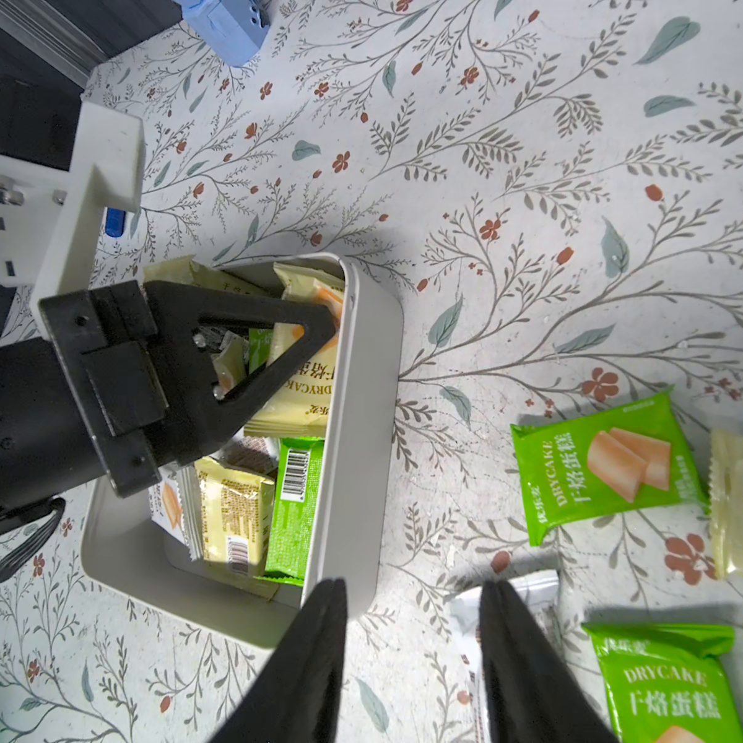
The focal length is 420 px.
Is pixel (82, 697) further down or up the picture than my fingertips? down
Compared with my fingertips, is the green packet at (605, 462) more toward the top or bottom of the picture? top
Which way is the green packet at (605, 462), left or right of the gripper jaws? right
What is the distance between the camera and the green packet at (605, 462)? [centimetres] 18.3
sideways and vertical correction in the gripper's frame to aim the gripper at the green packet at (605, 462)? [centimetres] 8.2 right / 3.0 down
